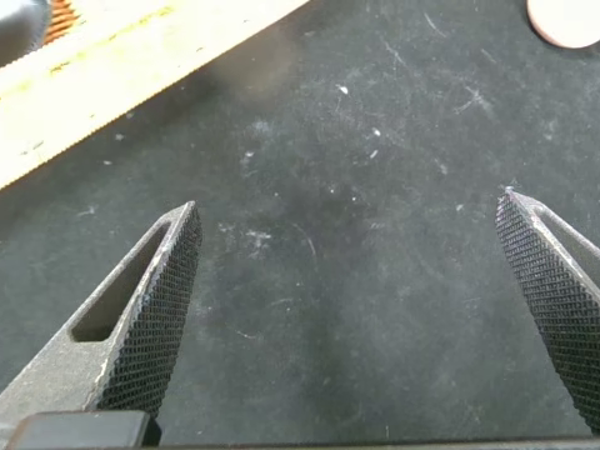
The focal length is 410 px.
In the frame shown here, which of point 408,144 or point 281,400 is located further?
point 408,144

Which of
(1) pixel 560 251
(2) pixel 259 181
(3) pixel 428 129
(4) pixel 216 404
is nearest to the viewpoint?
(1) pixel 560 251

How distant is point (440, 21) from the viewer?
29.5 cm

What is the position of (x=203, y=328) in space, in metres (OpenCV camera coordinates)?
(-0.053, 0.057, 0.224)

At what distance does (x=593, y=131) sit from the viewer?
28.4 cm

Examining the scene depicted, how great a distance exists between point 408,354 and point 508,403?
0.065 m

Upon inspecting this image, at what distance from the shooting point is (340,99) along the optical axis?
269mm

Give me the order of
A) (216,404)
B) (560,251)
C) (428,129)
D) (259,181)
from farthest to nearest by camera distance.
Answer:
(428,129) > (259,181) > (216,404) > (560,251)

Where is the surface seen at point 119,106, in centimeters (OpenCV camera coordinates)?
(-10.9, -7.1, 24.7)

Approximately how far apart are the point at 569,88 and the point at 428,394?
0.246m

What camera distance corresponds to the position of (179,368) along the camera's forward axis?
218 mm

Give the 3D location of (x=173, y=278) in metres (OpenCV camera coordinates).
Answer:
(-0.032, 0.013, 0.103)

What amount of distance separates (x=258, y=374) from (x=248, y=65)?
194 mm

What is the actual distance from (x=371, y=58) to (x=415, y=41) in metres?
0.038

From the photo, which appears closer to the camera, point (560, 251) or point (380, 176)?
point (560, 251)

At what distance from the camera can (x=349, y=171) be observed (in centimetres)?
25.5

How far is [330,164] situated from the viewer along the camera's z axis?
25.6 cm

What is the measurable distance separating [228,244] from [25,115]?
12.0 centimetres

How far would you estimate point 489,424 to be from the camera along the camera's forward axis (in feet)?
0.731

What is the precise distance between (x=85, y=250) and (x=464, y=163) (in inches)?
9.43

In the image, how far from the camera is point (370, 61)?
279mm

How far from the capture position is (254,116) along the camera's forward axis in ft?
0.854
